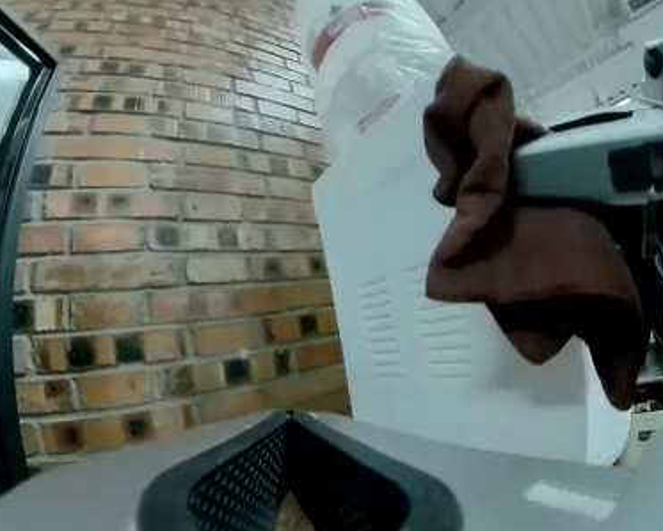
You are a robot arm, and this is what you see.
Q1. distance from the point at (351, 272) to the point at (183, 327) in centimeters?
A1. 27.2

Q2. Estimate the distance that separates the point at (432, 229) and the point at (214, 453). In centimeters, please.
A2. 25.5

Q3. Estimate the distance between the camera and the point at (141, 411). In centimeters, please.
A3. 29.9

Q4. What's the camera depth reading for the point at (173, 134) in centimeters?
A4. 45.0

